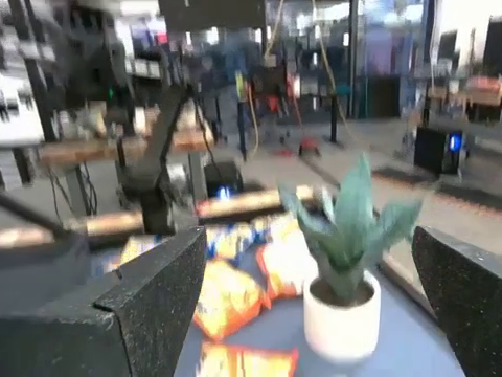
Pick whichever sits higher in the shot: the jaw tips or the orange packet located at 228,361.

the jaw tips

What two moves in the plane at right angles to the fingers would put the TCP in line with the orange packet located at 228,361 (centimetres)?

7.3 left, 25.6 down

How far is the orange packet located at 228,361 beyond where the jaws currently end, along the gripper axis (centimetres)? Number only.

18.4

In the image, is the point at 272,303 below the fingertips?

yes

